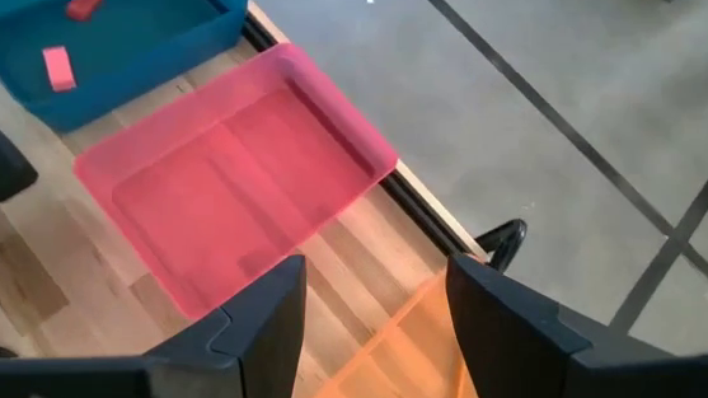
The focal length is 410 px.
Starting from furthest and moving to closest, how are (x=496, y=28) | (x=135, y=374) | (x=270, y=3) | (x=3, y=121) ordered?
(x=496, y=28), (x=270, y=3), (x=3, y=121), (x=135, y=374)

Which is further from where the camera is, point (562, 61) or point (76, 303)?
point (562, 61)

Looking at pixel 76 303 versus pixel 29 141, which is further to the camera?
pixel 29 141

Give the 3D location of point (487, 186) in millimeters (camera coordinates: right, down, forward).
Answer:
(505, -48, 1574)

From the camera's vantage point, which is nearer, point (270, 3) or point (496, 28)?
point (270, 3)

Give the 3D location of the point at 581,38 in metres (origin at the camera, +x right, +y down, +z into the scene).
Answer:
(1.113, -0.784, 2.035)

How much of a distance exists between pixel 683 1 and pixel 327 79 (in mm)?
2853

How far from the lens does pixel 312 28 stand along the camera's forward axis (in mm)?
1646

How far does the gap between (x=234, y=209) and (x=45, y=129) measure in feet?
0.684

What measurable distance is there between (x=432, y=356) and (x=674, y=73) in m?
2.419

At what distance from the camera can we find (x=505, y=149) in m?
1.665

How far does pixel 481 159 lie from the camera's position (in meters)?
1.614

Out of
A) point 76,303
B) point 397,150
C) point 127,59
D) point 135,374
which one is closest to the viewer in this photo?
point 135,374

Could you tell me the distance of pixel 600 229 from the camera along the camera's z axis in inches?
64.66

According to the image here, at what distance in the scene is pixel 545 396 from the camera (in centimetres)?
6.5

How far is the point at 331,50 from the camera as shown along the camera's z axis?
64.10 inches

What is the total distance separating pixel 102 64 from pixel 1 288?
0.251m

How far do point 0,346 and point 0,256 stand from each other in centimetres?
8.0

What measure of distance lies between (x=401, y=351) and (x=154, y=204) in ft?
0.968

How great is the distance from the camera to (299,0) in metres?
1.684

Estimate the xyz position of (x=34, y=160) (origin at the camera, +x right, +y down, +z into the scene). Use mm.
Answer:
(-317, -38, 397)

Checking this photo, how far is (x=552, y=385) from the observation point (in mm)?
64

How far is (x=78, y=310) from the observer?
1.192 feet
